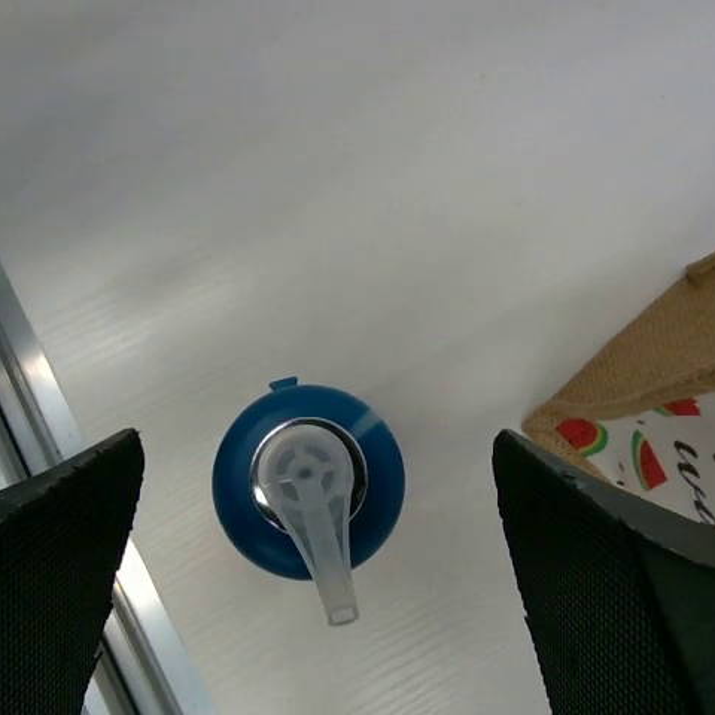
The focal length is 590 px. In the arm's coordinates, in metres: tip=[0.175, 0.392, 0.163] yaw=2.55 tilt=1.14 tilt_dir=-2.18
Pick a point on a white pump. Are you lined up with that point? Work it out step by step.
White pump: pixel (309, 480)
Going straight down, the gripper lands at: (316, 441)
Gap right in the image ≈ -0.002 m
Gap up in the image ≈ -0.011 m
Image right, in the arm's axes = (cos(yaw), sin(yaw)) = (cos(2.55), sin(2.55)) = (-0.830, 0.558)
Image up, in the arm's axes = (-sin(yaw), cos(yaw)) = (-0.558, -0.830)
Move = gap right · image right + gap up · image up = -0.002 · (-0.830, 0.558) + (-0.011) · (-0.558, -0.830) = (0.008, 0.008) m
Target = tip + move = (0.175, 0.392) + (0.008, 0.008) = (0.183, 0.400) m
Distance to move = √(0.008² + 0.008²) = 0.011 m
Lined up (within 0.02 m)? 0.011 < 0.02, so yes
